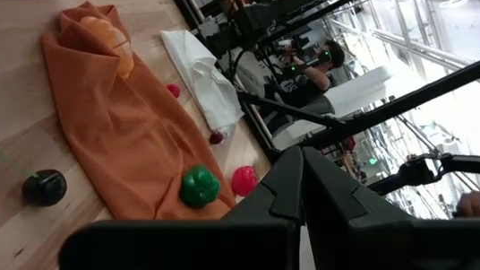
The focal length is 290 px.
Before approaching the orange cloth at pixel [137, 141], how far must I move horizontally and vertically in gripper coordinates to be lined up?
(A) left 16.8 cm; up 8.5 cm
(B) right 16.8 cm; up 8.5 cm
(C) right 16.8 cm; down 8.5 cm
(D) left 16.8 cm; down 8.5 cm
D
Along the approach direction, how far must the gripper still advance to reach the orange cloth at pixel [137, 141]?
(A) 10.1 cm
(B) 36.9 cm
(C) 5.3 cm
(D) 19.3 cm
D
